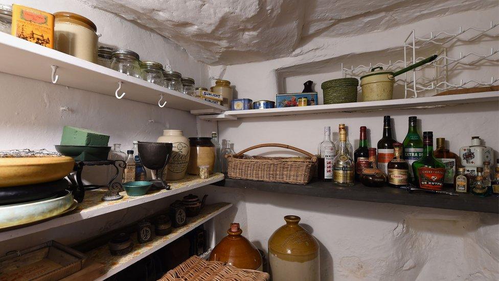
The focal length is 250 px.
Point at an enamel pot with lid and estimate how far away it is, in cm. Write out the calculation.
Position in the image: (384, 81)
Endpoints: (362, 92), (436, 55)
Size in the image = √((436 − 362)² + (92 − 55)²) = 83 px
Real size ≈ 36.9 cm
Depth = focal length × real size / size in the image = 250 × 36.9 / 83 = 111.1 cm
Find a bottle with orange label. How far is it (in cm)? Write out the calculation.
Position in the image: (385, 146)
Endpoints: (384, 174), (388, 115)
Size in the image = √((388 − 384)² + (174 − 115)²) = 59 px
Real size ≈ 27.9 cm
Depth = focal length × real size / size in the image = 250 × 27.9 / 59 = 118.2 cm
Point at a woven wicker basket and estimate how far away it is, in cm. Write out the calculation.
Position in the image: (211, 272)
Endpoints: (166, 273), (268, 275)
Size in the image = √((268 − 166)² + (275 − 273)²) = 102 px
Real size ≈ 42.0 cm
Depth = focal length × real size / size in the image = 250 × 42.0 / 102 = 102.9 cm
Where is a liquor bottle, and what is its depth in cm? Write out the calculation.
Position in the image: (412, 145)
Endpoints: (410, 180), (414, 116)
Size in the image = √((414 − 410)² + (180 − 116)²) = 64 px
Real size ≈ 29.5 cm
Depth = focal length × real size / size in the image = 250 × 29.5 / 64 = 115.2 cm
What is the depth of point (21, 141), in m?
0.84
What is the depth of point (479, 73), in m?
1.12
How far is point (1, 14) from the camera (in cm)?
68.5
